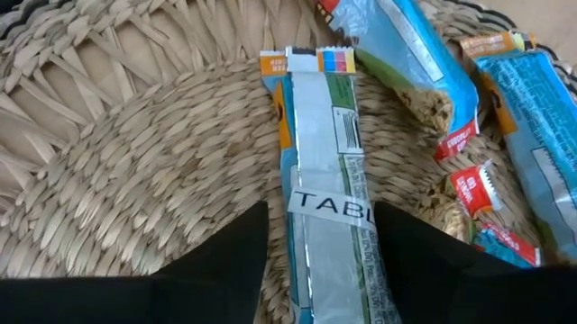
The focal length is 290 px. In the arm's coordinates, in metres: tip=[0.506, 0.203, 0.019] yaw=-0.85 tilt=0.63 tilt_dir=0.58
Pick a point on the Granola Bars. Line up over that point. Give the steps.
Granola Bars: at (326, 216)
Where the gripper would land: (321, 211)
Gap right in the picture ≈ -0.001 m
Gap up in the picture ≈ -0.002 m
Picture right, in the arm's axes = (cos(yaw), sin(yaw)) = (cos(-0.85), sin(-0.85)) = (0.660, -0.751)
Picture up, in the arm's axes = (-sin(yaw), cos(yaw)) = (0.751, 0.660)
Move = gap right · picture right + gap up · picture up = -0.001 · (0.660, -0.751) + (-0.002) · (0.751, 0.660) = (-0.002, -0.001) m
Target = tip + move = (0.506, 0.203) + (-0.002, -0.001) = (0.504, 0.202) m
Distance to move = √((-0.002)² + (-0.001)²) = 0.002 m
Already lined up (within 0.02 m)? 0.002 < 0.02, so yes
